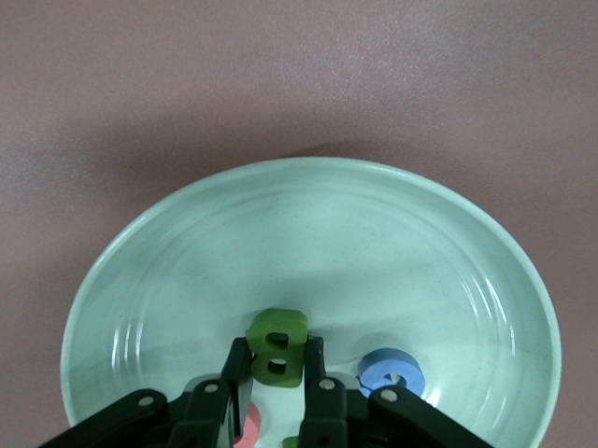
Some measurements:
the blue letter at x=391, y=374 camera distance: 163 mm
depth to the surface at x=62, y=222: 149 mm
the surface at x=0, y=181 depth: 144 mm
